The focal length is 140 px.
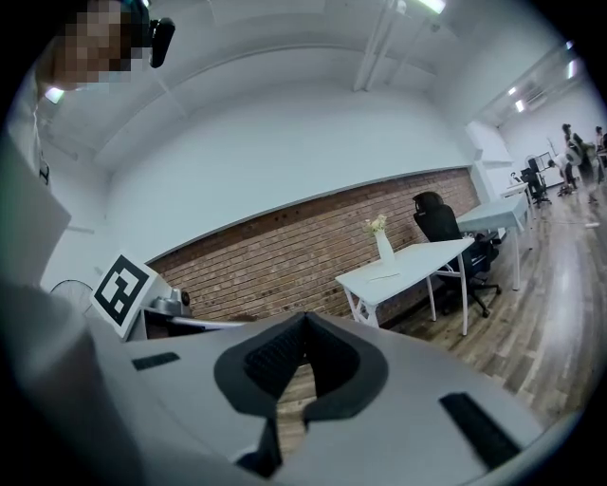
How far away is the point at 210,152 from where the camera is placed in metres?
1.145

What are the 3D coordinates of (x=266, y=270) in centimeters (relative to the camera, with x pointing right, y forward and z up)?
(-34.2, 123.4, -24.4)

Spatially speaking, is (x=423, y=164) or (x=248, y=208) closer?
(x=248, y=208)

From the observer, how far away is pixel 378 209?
1336mm

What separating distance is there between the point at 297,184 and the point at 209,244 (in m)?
1.003

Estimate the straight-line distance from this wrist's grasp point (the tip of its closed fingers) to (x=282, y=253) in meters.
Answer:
1.165

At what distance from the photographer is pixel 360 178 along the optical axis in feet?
3.961

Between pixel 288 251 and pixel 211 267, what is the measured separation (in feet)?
2.529

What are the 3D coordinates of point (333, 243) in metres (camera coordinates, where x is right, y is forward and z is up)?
(0.252, 1.281, -0.009)

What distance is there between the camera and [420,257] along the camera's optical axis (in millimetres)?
750

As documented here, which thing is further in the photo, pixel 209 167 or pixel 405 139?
pixel 405 139

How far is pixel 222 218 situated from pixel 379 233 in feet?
4.088

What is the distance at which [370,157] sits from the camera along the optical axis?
1.237m

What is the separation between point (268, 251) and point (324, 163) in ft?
3.077

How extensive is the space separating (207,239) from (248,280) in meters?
0.580

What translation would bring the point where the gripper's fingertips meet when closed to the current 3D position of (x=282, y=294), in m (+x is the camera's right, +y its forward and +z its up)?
(-0.200, 1.113, -0.411)

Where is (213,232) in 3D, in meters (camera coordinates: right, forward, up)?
(-0.802, 1.128, 0.091)

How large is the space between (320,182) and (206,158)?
3.790ft

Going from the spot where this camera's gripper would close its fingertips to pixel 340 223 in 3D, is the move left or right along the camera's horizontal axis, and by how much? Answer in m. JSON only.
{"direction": "right", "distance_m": 0.336}

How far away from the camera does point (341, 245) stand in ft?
4.208

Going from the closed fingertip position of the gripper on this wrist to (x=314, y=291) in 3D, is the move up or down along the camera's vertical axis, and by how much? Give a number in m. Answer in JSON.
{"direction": "down", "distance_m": 0.387}

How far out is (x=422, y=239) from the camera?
1330mm

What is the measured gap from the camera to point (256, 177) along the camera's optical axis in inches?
45.29

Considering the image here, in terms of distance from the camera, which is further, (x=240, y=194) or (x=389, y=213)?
(x=389, y=213)

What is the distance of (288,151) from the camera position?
1185 mm
